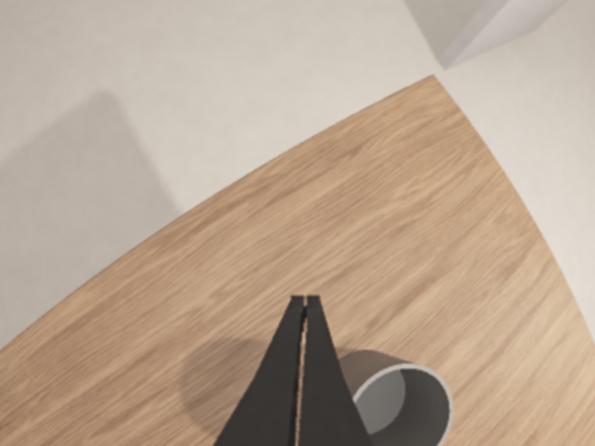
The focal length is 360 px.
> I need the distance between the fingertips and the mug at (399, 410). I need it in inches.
7.0 inches.
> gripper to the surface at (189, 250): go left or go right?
Left.
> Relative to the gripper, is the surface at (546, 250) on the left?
No.
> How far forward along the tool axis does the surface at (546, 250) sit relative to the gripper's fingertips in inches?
6.8 inches.
